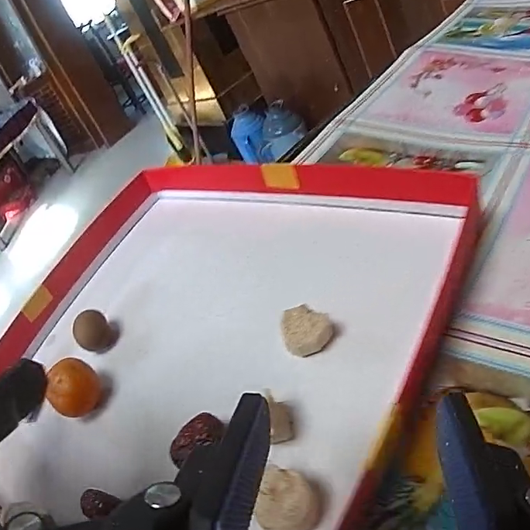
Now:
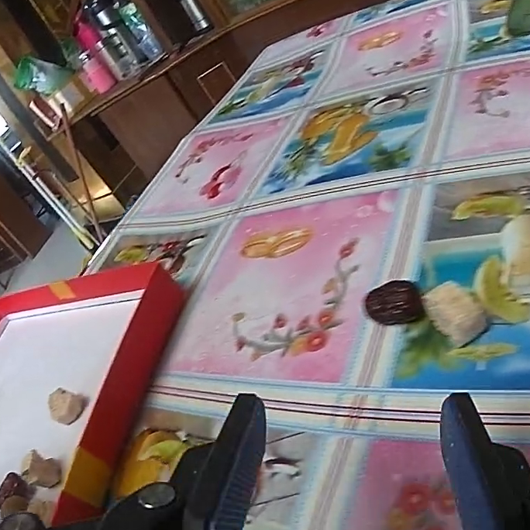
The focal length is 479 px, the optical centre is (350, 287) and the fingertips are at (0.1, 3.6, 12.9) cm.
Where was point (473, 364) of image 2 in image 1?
out of view
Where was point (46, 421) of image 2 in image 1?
[267, 345]
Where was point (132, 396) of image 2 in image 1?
[439, 338]
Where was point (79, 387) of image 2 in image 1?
[319, 307]
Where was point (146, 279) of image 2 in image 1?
[464, 194]
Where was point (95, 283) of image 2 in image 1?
[341, 178]
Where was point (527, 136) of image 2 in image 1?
out of view
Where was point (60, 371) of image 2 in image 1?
[272, 279]
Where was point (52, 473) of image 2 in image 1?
[283, 424]
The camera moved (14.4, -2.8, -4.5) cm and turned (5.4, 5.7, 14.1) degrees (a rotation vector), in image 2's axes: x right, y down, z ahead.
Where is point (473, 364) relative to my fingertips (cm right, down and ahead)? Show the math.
Match in image 1: out of view, so can't triangulate
Depth: about 18.0 cm
Right of the camera: about 4.8 cm
Down from the camera: about 3.0 cm
Offset = (right, down, depth) - fingertips = (4.8, 3.0, 18.0) - (0.1, 3.6, 12.9) = (4.7, -0.6, 5.1) cm
Between the fingers? no
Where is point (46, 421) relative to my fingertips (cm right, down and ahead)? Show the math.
Match in image 1: (267, 345)
Lens distortion: too large to triangulate
Depth: about 26.2 cm
Right of the camera: about -20.1 cm
Down from the camera: about 8.9 cm
Offset = (right, down, depth) - fingertips = (-20.1, 8.9, 26.2) - (0.1, 3.6, 12.9) = (-20.2, 5.3, 13.3) cm
Between the fingers? no
